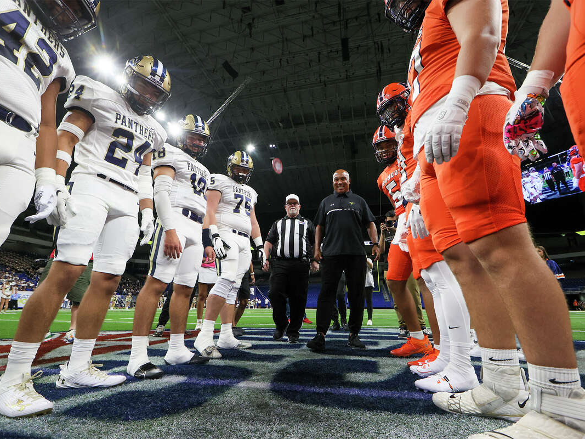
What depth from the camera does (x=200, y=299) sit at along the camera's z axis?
15.6ft

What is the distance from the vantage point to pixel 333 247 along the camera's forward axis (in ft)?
12.2

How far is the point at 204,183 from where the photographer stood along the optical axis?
3.22 metres

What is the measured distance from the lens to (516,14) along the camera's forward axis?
9940 millimetres

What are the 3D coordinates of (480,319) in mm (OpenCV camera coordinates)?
(835, 443, 1390)

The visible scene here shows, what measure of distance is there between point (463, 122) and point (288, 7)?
10903 millimetres

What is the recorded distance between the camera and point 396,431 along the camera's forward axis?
118 cm

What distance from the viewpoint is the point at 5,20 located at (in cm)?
121

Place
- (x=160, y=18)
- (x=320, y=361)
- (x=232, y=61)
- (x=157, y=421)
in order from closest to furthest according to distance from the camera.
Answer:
(x=157, y=421), (x=320, y=361), (x=160, y=18), (x=232, y=61)

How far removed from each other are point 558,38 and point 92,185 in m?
2.38

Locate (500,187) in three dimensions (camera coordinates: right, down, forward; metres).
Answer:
(0.74, -0.11, 1.11)

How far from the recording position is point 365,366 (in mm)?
2416

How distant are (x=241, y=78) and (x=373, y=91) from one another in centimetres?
559

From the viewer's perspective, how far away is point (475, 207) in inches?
44.1

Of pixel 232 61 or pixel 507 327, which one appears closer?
pixel 507 327

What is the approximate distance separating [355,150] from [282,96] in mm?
5269

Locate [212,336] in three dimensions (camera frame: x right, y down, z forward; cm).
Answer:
(-76, 111, 299)

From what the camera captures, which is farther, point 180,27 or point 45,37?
point 180,27

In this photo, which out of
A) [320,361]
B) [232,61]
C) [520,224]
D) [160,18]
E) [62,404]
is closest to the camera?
[520,224]

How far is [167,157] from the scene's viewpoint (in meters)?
2.87

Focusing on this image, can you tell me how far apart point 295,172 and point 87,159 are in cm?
1842

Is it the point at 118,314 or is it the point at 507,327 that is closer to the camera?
the point at 507,327

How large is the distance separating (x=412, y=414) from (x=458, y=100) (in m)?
1.30
